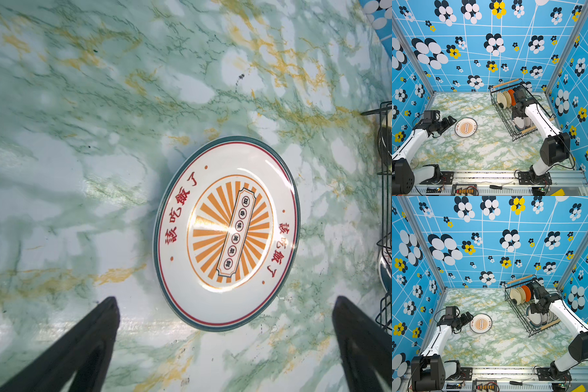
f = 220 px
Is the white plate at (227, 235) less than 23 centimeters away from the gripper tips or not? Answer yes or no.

yes

